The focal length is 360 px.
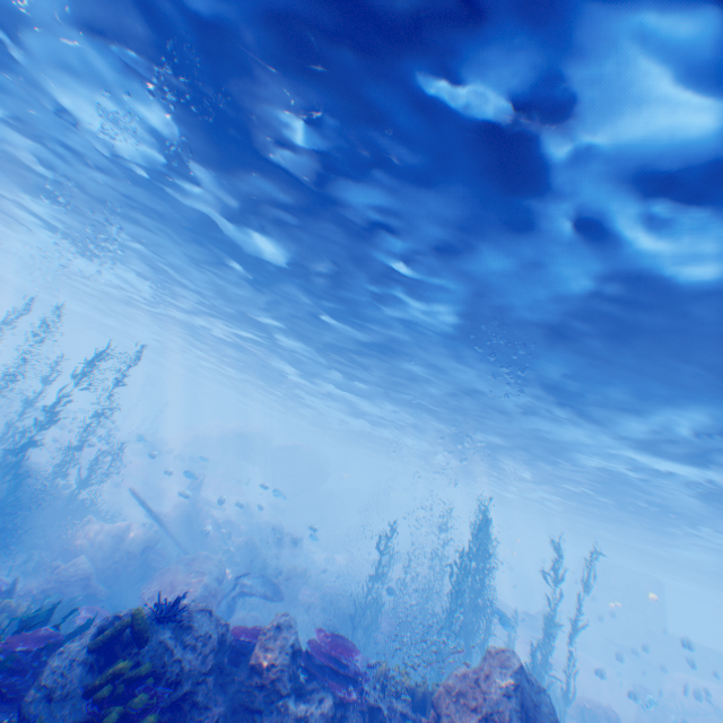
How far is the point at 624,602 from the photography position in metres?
39.4

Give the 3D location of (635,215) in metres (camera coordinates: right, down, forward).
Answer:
(5.15, -2.75, 6.80)

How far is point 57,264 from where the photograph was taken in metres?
26.7

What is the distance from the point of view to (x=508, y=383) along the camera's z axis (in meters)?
15.1

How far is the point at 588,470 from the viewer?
69.8 ft

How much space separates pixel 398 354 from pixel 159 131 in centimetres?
1169

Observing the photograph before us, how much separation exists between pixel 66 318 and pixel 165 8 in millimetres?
58233

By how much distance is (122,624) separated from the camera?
5.65m

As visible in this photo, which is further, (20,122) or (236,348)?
(236,348)

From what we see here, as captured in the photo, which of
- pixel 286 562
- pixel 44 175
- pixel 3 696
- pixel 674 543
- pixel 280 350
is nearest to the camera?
pixel 3 696

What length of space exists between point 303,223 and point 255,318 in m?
10.2

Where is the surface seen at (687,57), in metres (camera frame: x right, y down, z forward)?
(4.24, -3.96, 4.70)

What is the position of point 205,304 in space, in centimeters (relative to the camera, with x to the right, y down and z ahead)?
(-929, -339, 2147)

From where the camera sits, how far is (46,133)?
11992 mm

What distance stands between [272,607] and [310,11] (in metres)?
21.2

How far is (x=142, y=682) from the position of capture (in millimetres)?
5258

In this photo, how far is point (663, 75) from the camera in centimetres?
494

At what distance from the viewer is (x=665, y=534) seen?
2780cm

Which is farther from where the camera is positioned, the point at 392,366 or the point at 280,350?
the point at 280,350

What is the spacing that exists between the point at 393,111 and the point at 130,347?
186ft

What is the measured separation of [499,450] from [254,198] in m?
21.8

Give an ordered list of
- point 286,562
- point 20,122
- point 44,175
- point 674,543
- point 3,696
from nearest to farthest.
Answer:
point 3,696 → point 20,122 → point 44,175 → point 286,562 → point 674,543

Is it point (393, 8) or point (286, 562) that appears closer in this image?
point (393, 8)
